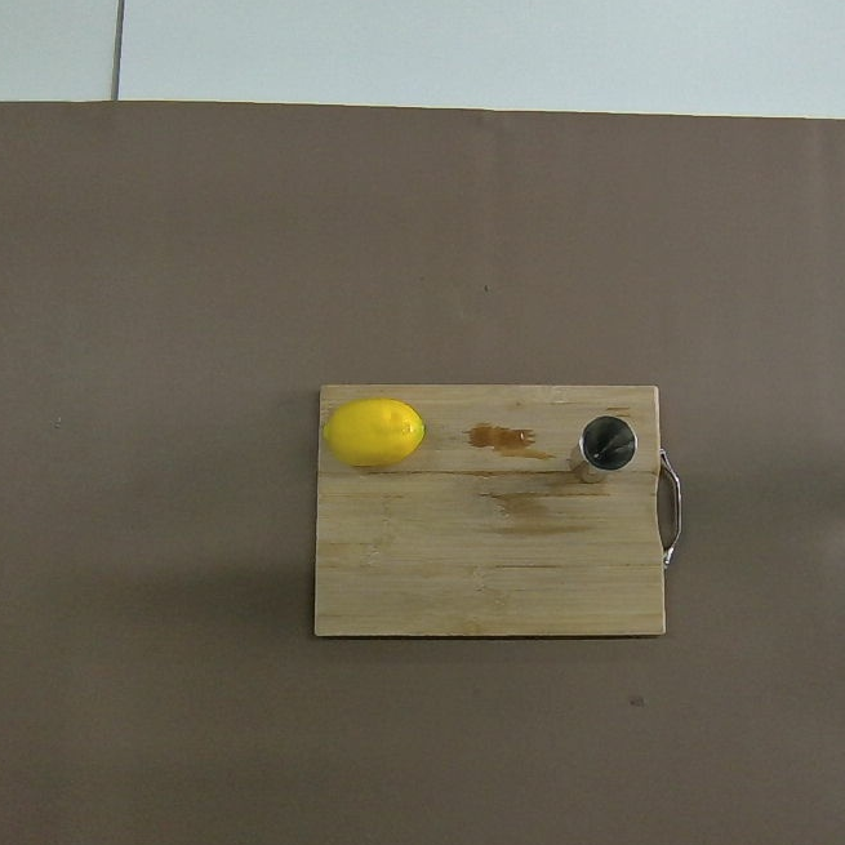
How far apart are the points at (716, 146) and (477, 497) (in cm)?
45.0
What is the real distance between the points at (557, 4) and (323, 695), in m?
0.767
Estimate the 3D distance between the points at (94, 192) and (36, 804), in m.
0.603
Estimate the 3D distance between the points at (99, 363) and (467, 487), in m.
0.391
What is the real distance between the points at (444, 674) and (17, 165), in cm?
68.7
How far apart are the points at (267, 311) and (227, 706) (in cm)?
39.0
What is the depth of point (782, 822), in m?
0.835
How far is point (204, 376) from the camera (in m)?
0.889
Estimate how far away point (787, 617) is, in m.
0.859
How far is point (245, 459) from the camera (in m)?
0.881
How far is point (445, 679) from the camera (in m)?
0.854
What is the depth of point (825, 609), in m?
0.861
